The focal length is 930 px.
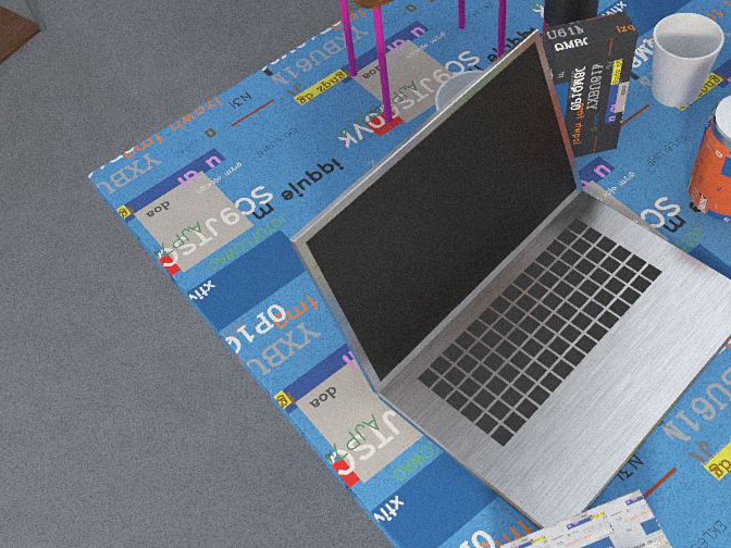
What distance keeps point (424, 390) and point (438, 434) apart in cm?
4.9

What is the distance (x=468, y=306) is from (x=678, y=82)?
0.38 m

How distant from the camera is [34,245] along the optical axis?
198.2 centimetres

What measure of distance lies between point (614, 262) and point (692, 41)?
12.36 inches

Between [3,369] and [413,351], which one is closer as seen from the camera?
[413,351]

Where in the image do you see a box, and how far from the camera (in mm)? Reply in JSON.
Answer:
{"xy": [592, 77], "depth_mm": 985}

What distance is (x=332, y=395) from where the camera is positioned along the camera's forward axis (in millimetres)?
948

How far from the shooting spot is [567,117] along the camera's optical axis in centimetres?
102.9

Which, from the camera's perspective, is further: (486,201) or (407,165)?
(486,201)

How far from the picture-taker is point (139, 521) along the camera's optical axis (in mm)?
1614

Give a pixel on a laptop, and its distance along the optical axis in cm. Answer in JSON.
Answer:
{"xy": [515, 296], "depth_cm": 97.7}

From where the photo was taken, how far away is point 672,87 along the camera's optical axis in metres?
1.09

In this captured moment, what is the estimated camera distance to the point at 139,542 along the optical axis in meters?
1.59

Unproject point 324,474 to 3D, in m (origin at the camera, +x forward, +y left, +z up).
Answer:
(1.628, 0.072, -0.353)

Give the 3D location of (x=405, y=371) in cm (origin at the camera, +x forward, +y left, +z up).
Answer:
(94.2, -4.0, -9.9)

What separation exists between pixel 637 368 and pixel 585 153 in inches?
11.40

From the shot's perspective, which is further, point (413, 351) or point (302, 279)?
point (302, 279)

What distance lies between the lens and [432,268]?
92.7 cm

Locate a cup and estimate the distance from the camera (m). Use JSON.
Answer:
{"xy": [684, 41], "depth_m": 1.107}

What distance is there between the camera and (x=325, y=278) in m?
0.84
